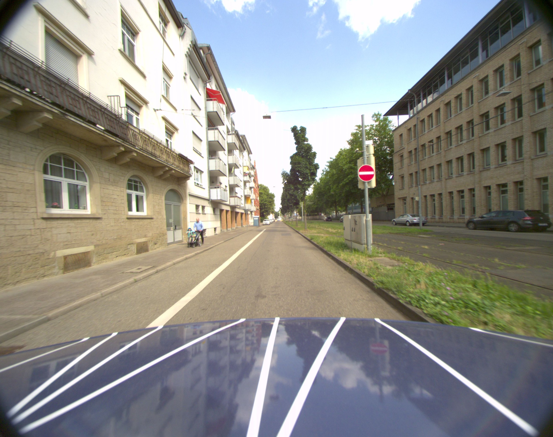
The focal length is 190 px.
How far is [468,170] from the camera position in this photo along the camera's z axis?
19.9 meters

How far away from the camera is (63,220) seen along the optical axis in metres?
5.91

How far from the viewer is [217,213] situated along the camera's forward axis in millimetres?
20779

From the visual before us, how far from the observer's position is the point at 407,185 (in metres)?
28.9

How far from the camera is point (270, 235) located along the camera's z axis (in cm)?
1842

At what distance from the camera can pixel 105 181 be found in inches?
295

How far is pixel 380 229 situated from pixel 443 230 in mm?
4774

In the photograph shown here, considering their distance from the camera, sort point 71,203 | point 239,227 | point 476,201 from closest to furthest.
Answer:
1. point 71,203
2. point 476,201
3. point 239,227

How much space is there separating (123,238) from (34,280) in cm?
315

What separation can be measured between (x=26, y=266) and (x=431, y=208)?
33.1 m

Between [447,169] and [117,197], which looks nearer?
[117,197]

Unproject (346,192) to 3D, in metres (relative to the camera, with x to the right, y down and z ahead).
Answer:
(13.10, -5.33, 36.74)

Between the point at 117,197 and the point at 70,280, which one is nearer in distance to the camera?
the point at 70,280

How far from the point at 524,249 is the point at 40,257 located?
16.5 metres

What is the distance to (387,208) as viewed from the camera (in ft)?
121

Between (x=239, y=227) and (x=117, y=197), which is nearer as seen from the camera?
(x=117, y=197)

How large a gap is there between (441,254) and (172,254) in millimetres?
11751

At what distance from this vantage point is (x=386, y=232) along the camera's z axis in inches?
620

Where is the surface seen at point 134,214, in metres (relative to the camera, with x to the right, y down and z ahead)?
(-6.81, -0.29, 9.21)

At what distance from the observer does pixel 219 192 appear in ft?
61.2

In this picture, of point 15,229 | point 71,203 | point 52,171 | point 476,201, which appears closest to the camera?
point 15,229

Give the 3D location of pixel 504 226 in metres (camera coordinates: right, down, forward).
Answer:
(14.89, 0.35, 12.77)

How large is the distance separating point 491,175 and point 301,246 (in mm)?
20094
